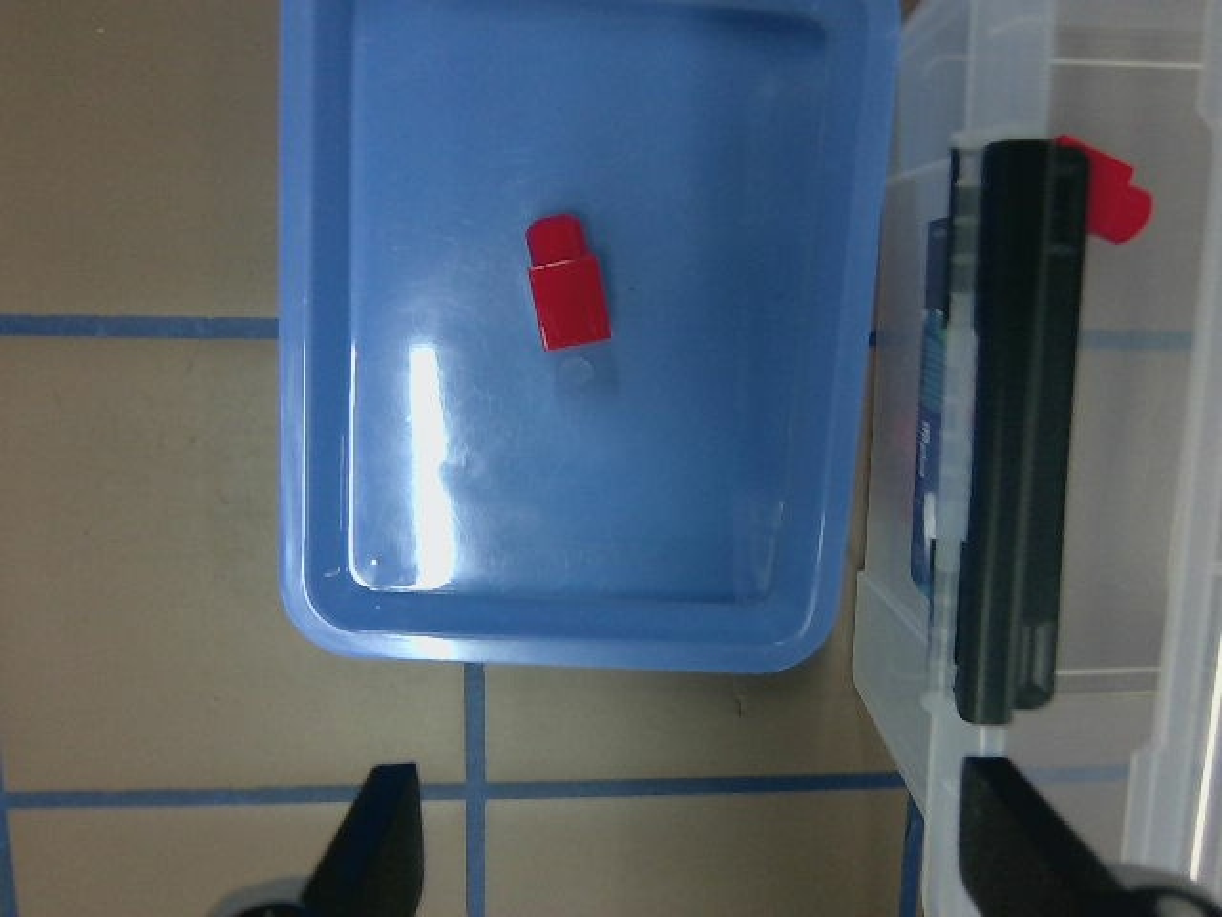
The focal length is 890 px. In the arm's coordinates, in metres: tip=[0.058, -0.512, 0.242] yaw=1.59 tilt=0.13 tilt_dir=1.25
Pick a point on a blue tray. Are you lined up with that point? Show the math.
Blue tray: at (625, 501)
Where the gripper would land: (579, 501)
Error right in the image ≈ 0.022 m
Error up in the image ≈ 0.000 m
Image right, in the arm's axes = (cos(yaw), sin(yaw)) = (cos(1.59), sin(1.59)) = (-0.019, 1.000)
Image up, in the arm's axes = (-sin(yaw), cos(yaw)) = (-1.000, -0.019)
Move = error right × image right + error up × image up = 0.022 × (-0.019, 1.000) + 0.000 × (-1.000, -0.019) = (0.000, 0.022) m
New position = tip + move = (0.058, -0.512) + (0.000, 0.022) = (0.058, -0.490) m
Length of the move = √(0.000² + 0.022²) = 0.022 m
Lined up (within 0.02 m)? 0.022 ≥ 0.02, so no
